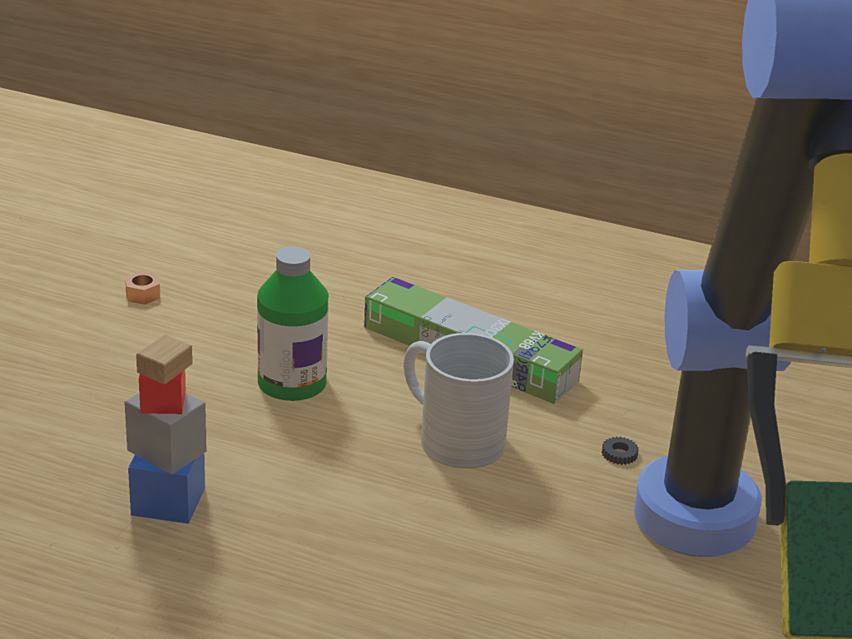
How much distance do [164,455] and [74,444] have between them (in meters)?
0.15

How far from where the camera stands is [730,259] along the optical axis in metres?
1.19

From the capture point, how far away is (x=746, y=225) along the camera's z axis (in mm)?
1160

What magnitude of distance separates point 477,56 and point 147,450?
0.84 m

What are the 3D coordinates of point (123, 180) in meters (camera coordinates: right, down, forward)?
(-0.336, -0.154, 1.841)

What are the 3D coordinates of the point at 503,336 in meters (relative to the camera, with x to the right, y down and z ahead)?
(0.072, 0.016, 1.541)

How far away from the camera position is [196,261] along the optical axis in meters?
1.70

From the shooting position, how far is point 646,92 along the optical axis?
6.358ft

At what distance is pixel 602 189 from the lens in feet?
6.63

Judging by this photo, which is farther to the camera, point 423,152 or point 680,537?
point 423,152

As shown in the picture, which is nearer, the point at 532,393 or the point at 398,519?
the point at 398,519

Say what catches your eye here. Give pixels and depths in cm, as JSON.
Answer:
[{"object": "gear", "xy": [620, 456], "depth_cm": 144.1}]

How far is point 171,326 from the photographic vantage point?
1.59m

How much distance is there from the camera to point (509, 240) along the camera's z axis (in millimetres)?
1772

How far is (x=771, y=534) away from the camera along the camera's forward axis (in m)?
1.37

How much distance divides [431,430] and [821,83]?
518mm

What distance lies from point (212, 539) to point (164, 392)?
0.426 ft
